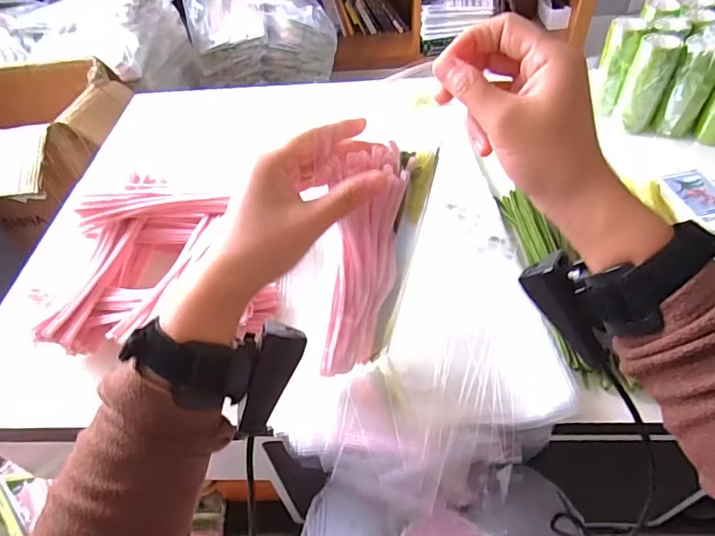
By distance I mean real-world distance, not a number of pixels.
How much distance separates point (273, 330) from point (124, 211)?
18.89 inches

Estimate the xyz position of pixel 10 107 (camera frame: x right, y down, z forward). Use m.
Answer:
(-1.034, -0.477, 1.449)

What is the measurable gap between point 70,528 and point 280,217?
191 mm

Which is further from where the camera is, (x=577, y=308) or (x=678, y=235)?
(x=577, y=308)

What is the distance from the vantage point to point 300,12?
1725 millimetres

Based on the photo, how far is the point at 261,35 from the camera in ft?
5.815

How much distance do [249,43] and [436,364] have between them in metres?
1.573

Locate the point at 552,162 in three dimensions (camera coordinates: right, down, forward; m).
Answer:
(0.099, -0.054, 0.247)

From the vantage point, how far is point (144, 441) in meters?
0.255

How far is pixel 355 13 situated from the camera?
7.864 ft

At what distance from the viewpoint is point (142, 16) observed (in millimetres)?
1489

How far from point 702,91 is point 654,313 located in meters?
0.754

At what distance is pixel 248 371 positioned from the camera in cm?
30.5

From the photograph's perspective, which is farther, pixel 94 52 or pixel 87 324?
pixel 94 52

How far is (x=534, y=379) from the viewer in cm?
54.0

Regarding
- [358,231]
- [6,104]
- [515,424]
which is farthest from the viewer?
[6,104]

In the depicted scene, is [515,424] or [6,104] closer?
[515,424]

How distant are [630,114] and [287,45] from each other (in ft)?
4.253

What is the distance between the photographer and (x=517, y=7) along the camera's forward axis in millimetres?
2492

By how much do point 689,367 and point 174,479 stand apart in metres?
0.278

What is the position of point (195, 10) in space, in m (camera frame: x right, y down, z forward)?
(-0.601, -0.958, 1.810)

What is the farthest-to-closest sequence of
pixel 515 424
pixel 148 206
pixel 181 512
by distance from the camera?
pixel 148 206 → pixel 515 424 → pixel 181 512

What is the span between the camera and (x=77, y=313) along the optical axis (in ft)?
1.925
